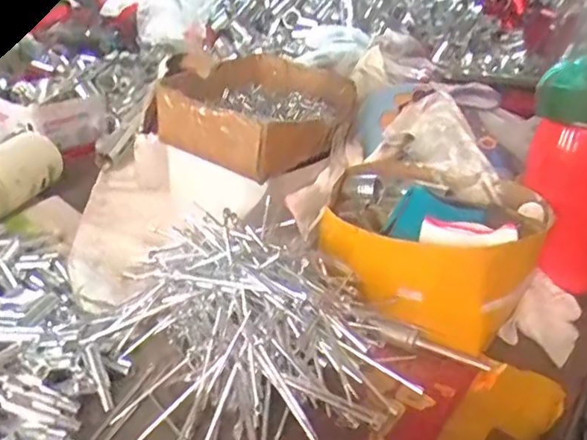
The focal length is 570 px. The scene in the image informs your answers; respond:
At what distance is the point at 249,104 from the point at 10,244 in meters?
0.298

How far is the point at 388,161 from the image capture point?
0.545m

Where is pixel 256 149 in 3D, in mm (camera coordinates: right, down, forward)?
(-33, -64, 517)

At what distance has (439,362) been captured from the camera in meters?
0.441

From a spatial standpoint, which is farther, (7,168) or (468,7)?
(468,7)

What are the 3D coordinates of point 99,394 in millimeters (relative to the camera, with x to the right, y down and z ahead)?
(-137, 124, 403)

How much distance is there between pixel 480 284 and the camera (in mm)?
426

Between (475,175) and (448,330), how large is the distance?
0.157 metres

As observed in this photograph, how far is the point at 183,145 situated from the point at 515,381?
0.365 m

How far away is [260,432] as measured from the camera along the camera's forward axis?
0.377m

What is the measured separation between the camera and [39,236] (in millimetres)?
605

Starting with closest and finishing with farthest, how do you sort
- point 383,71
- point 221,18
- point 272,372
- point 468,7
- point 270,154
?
1. point 272,372
2. point 270,154
3. point 383,71
4. point 221,18
5. point 468,7

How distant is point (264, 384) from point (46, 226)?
13.59 inches

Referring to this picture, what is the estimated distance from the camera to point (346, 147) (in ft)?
1.907

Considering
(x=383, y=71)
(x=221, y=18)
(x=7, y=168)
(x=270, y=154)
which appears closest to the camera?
(x=270, y=154)

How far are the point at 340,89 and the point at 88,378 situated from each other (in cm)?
38.6

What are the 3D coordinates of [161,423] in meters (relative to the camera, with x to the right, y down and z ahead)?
(-0.090, 0.140, 0.391)

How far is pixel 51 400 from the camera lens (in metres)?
0.383

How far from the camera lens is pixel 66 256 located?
57.3 cm

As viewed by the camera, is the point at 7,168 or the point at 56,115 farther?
the point at 56,115

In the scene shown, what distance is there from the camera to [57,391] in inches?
15.44

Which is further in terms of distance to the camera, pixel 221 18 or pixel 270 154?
pixel 221 18

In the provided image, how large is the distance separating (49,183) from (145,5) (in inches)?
14.55
